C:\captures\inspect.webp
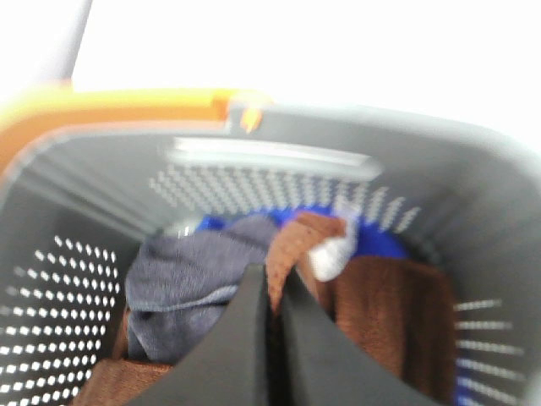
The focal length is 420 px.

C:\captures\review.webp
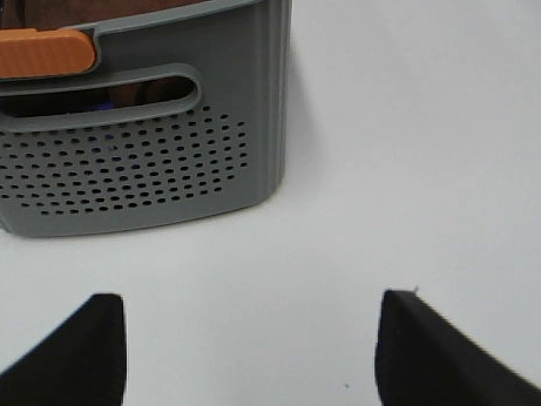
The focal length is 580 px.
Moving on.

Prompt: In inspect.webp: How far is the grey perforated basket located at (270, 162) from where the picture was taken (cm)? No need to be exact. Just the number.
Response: 21

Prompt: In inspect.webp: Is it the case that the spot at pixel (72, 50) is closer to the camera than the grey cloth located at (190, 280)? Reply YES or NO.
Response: NO

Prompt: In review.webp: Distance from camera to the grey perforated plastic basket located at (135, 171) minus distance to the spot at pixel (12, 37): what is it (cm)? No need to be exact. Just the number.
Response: 10

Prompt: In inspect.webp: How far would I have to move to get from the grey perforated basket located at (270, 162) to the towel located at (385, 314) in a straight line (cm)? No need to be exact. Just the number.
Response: 12

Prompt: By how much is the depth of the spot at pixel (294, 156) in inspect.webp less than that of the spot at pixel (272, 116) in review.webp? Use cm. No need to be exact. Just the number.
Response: 18

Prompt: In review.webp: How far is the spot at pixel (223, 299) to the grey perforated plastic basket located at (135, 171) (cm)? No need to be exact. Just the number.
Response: 11

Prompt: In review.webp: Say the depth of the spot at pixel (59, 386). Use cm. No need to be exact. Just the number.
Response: 8

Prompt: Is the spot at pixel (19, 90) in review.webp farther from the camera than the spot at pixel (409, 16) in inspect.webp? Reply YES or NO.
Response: NO

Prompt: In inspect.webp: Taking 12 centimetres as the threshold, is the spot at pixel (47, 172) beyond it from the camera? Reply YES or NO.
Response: YES

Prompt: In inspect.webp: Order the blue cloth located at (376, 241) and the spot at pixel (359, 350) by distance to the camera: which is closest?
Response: spot at pixel (359, 350)

